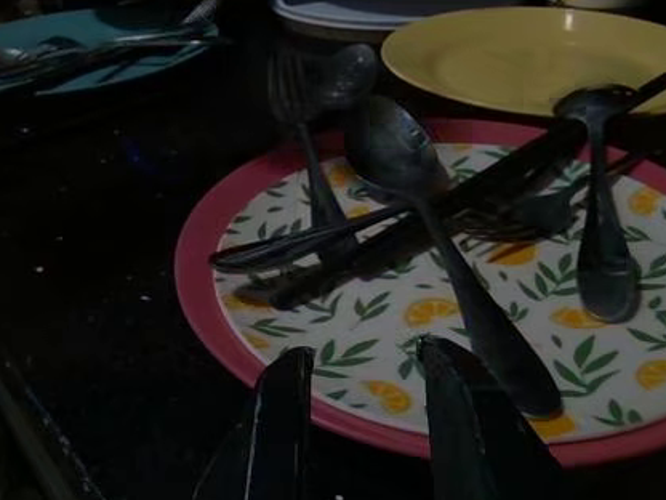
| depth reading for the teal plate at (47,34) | 0.488 metres |
